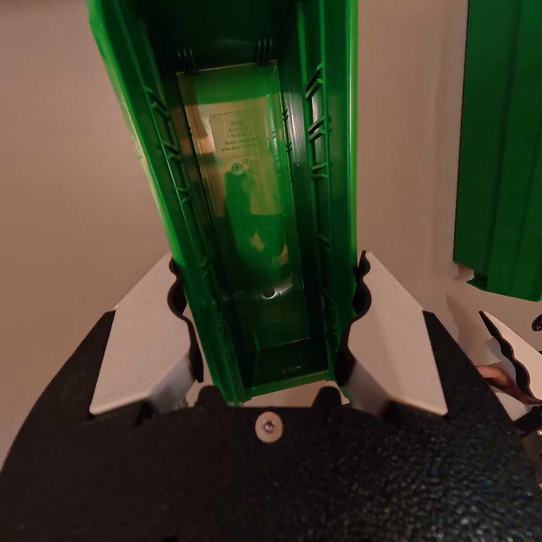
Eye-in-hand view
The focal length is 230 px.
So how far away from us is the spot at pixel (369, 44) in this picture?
0.208 m

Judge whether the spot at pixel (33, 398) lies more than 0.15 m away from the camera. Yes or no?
yes

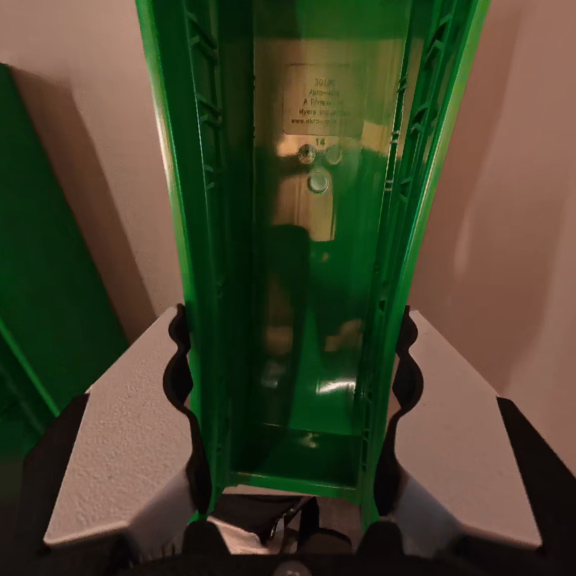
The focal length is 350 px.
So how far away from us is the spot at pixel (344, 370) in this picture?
0.210 m

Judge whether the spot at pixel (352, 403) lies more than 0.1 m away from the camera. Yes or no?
yes

